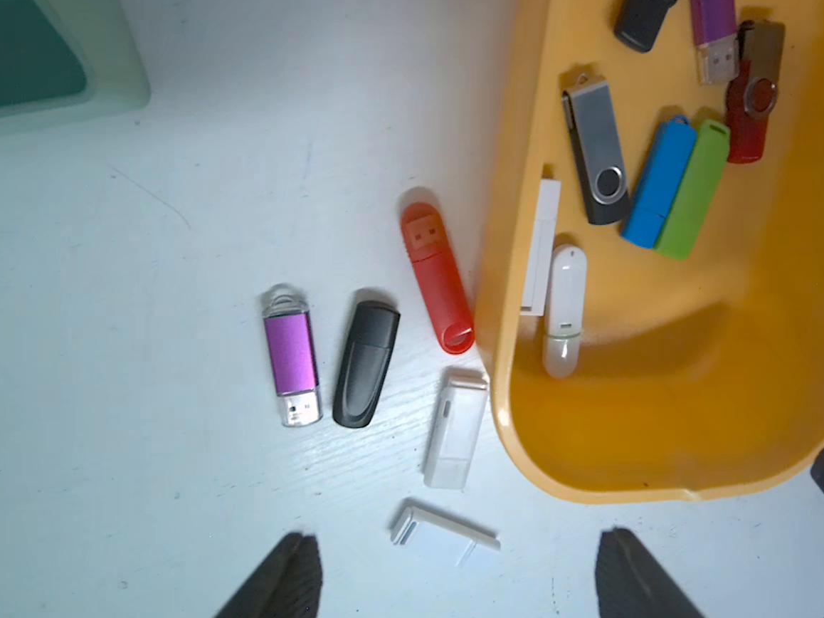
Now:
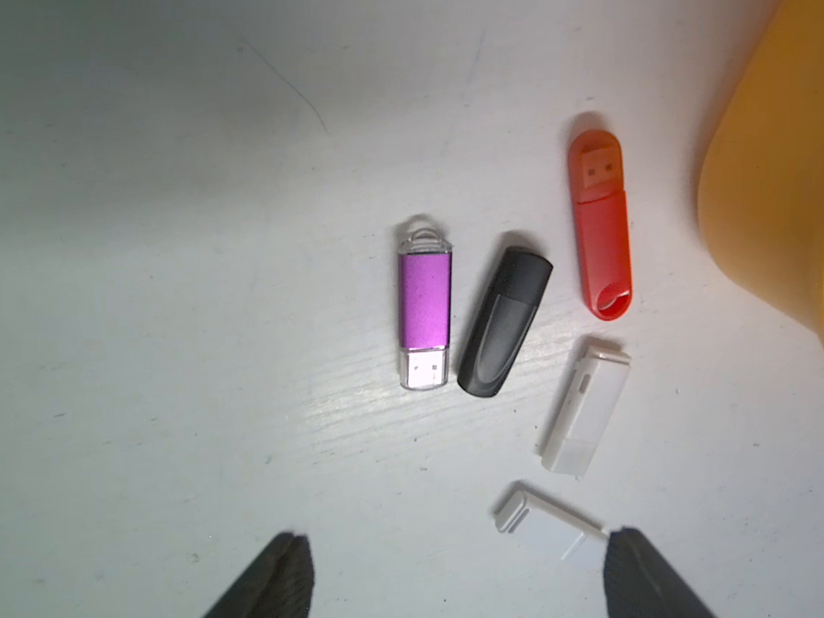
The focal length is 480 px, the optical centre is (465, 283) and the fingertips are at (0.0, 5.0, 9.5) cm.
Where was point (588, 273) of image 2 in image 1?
[433, 316]
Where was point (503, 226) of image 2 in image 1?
[354, 285]
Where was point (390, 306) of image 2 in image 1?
[264, 360]
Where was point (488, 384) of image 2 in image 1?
[357, 416]
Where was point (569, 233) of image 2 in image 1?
[415, 285]
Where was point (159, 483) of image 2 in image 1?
[86, 521]
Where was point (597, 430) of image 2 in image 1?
[467, 448]
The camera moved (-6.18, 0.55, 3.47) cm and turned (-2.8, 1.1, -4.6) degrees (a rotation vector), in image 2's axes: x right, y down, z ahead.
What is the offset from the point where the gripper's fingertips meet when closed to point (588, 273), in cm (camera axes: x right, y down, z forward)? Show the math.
In image 1: (433, 316)
Lens distortion: small
Corrected for the turn = (433, 316) rotated by (2.8, -1.1, 4.6) degrees = (422, 290)
Disparity in x = 422 − 588 = -166 px
Pixels from centre = 422 − 465 = -43 px
Depth = (focal length × move right − pixels from centre × move ahead) / disparity = (480 × (-6.18) − (-43) × 3.47) / (-166) = (-2966.4 − (-149.21)) / (-166) = -2817.19 / (-166) = 17.0 cm
Right of the camera = (x − centre x) × depth / focal length = (588 − 465) × 17.0 / 480 = 4.4 cm
Down from the camera = (y − centre y) × depth / focal length = (273 − 283) × 17.0 / 480 = -0.4 cm
From the fingertips = (right, down, depth) − fingertips = (4.4, -0.4, 17.0) − (0.0, 5.0, 9.5) = (4.4, -5.4, 7.5) cm
Would the fingertips close on that exact spot? no
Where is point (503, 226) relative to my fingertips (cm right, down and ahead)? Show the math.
In image 1: (354, 285)
Lens distortion: small
Corrected for the turn = (354, 285) rotated by (2.8, -1.1, 4.6) degrees = (345, 252)
Disparity in x = 345 − 503 = -158 px
Pixels from centre = 345 − 465 = -120 px
Depth = (focal length × move right − pixels from centre × move ahead) / disparity = (480 × (-6.18) − (-120) × 3.47) / (-158) = (-2966.4 − (-416.4)) / (-158) = -2550 / (-158) = 16.1 cm
Right of the camera = (x − centre x) × depth / focal length = (503 − 465) × 16.1 / 480 = 1.3 cm
Down from the camera = (y − centre y) × depth / focal length = (226 − 283) × 16.1 / 480 = -1.9 cm
From the fingertips = (right, down, depth) − fingertips = (1.3, -1.9, 16.1) − (0.0, 5.0, 9.5) = (1.3, -6.9, 6.6) cm
Would the fingertips close on that exact spot? no
